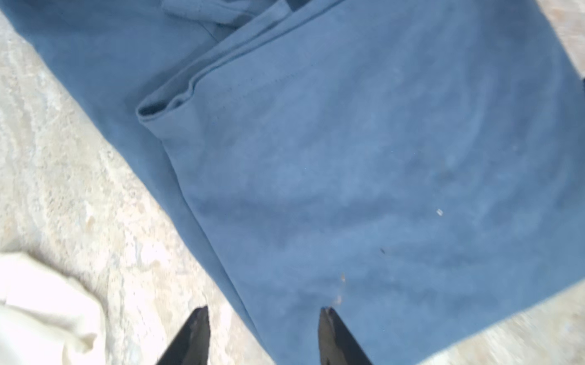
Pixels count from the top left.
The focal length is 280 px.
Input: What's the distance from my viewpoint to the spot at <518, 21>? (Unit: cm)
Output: Estimated at 16.7 cm.
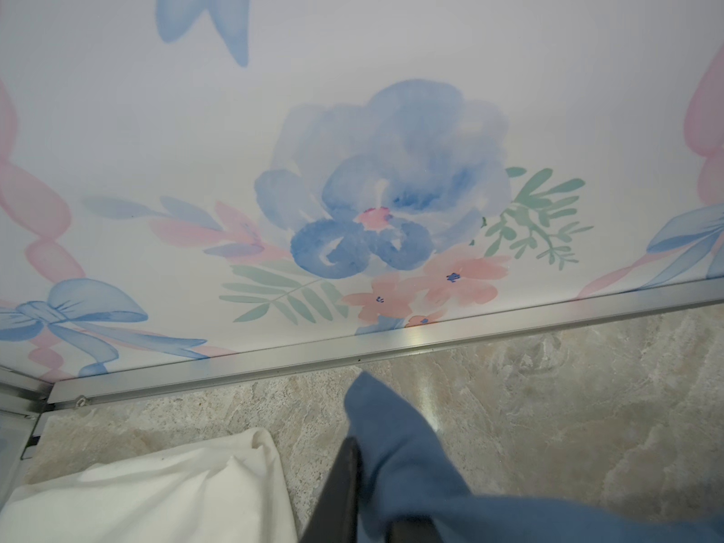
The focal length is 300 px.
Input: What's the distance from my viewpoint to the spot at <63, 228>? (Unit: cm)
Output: Estimated at 18.8 cm.
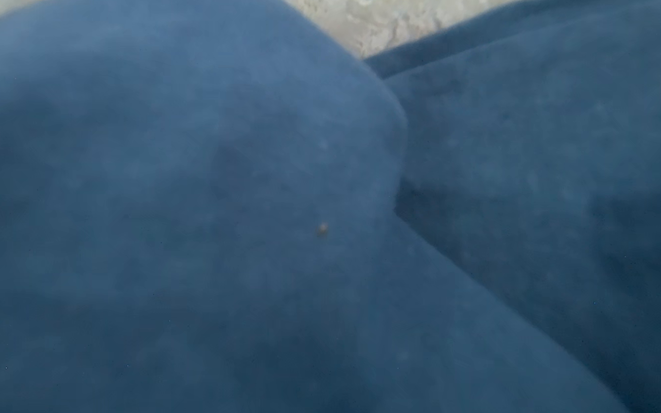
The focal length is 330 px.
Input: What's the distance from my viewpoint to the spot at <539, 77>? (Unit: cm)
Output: Estimated at 8.0 cm.
